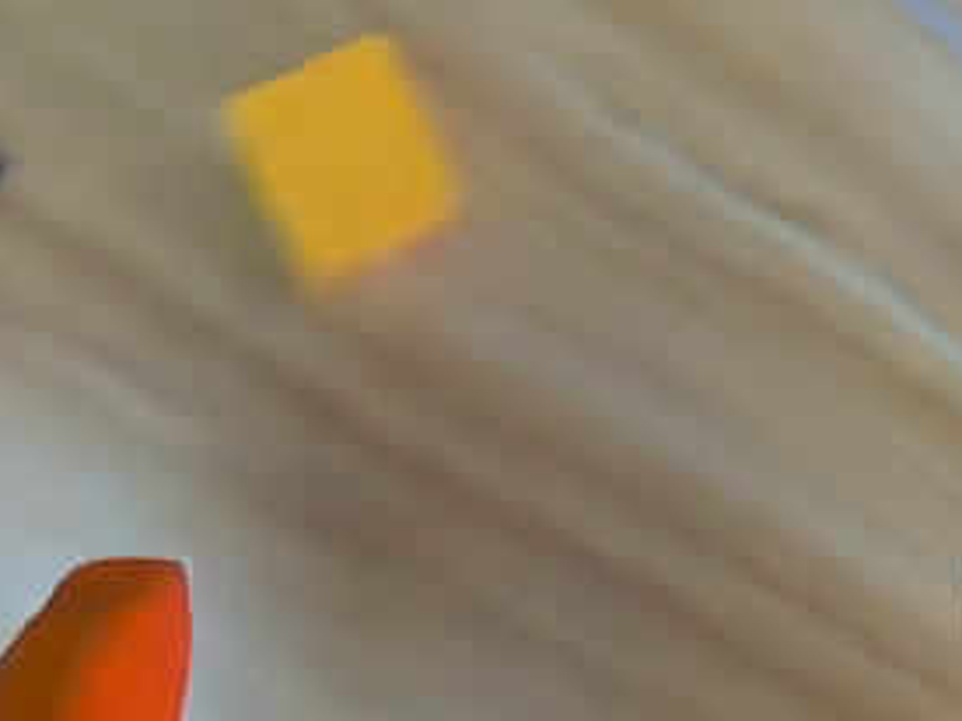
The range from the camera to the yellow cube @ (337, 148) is 29 centimetres.
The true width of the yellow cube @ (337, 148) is 4 centimetres.
